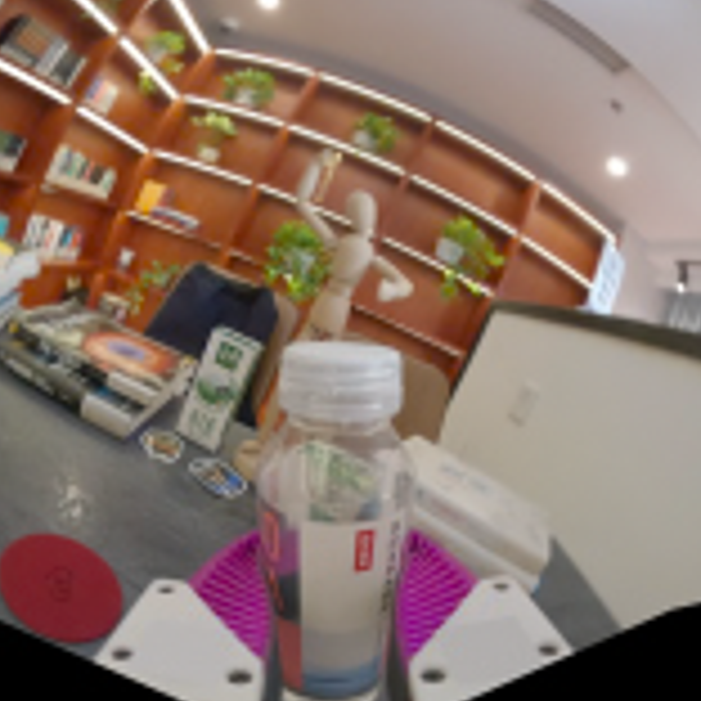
need distance the point at (110, 199) to the dark table near (159, 505)
[m] Round it. Number only.
Answer: 2.7
need distance the point at (159, 141) to the white cap near (343, 384)
[m] Round it. Number only.
Answer: 2.8
need distance the point at (65, 235) to the white counter near (631, 429)
[m] Round it. Number only.
Answer: 2.7
need distance the point at (622, 141) to the point at (420, 298)
[m] Round it. Number only.
Answer: 1.7
need distance the point at (478, 438) to the point at (159, 545)
[m] Round it. Number only.
Answer: 1.0
How much distance separates the camera from the white cap near (343, 384) (m)? Round it. Number only.
Answer: 0.1
Let me know the depth of the point at (478, 438). [m] Round it. Number only.
Answer: 1.1
Identify whichever of the dark table near (159, 505) and the white counter near (631, 429) lies farther from the camera.
Answer: white counter
